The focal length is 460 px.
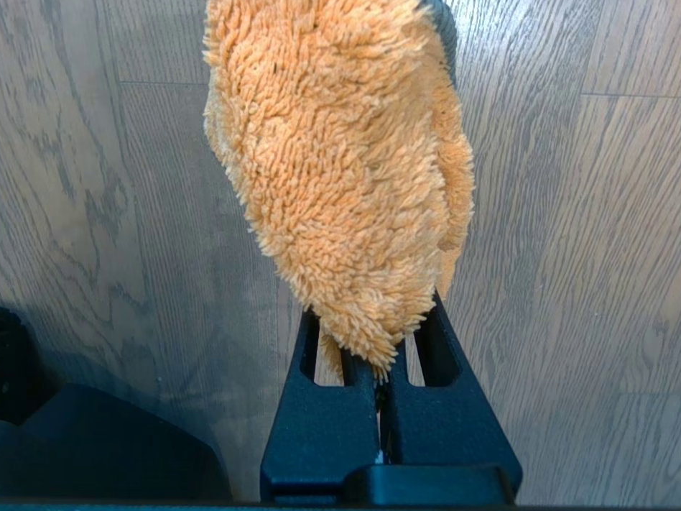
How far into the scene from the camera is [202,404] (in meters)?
0.513

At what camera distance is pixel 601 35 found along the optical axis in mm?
358

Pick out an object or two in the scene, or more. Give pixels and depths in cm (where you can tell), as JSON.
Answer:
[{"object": "cloth", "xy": [340, 164]}, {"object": "floor", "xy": [621, 249], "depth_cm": 44.0}]

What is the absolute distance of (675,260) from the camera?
44.6cm

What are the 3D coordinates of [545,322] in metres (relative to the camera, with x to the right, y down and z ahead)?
(0.207, 0.068, 0.474)

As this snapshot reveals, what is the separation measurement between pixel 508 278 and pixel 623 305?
126mm

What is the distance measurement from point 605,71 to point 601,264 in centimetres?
17.7

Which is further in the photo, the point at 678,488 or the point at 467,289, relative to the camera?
the point at 678,488

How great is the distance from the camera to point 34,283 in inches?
17.42

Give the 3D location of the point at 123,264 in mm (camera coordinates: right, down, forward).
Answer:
(-210, 8, 437)

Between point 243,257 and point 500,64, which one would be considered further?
point 243,257

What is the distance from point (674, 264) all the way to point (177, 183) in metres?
0.471

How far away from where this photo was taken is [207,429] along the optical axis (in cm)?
52.8

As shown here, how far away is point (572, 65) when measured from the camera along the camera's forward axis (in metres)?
0.366

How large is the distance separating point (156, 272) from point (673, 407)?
57.7 cm

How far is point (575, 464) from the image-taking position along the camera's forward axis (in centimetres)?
56.1

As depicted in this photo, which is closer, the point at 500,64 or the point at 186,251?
the point at 500,64

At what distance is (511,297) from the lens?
1.508 feet
